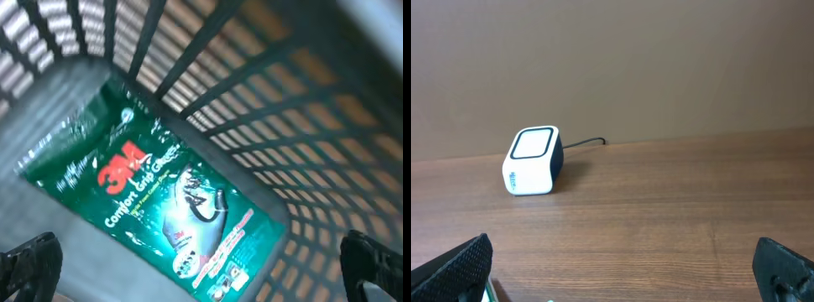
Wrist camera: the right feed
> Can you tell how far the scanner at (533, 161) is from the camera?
48.2 centimeters, roughly.
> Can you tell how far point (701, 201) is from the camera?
40.6 centimeters, roughly.
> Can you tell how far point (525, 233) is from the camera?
40.4 centimeters, roughly.
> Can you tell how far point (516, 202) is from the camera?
48.4 centimeters, roughly.
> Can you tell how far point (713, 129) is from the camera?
61.0 centimeters, roughly.
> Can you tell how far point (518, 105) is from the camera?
64.0 centimeters, roughly.
